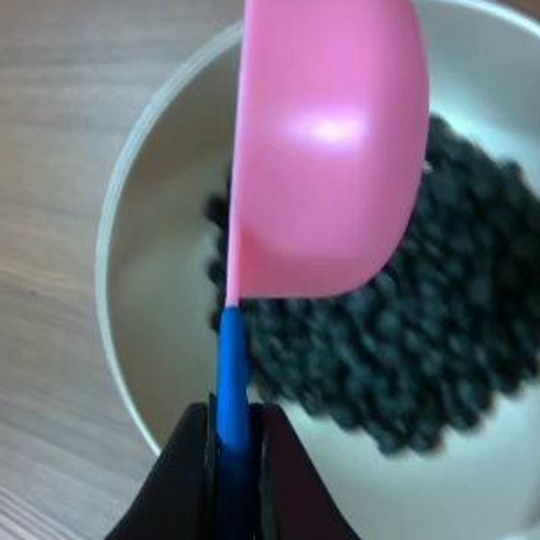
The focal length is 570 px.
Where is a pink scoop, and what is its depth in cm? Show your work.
Pixel: (335, 76)
Edges: (238, 124), (425, 138)
Size in pixels = sqrt((425 - 238)**2 + (138 - 124)**2) = 188 px
True size ~ 3.3 cm
Depth = focal length * true size / size in pixels = 570 * 3.3 / 188 = 10.0 cm
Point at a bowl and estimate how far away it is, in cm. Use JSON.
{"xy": [518, 477], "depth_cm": 16.0}
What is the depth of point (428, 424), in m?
0.198
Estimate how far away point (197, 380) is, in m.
0.213
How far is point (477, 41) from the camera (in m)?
0.166
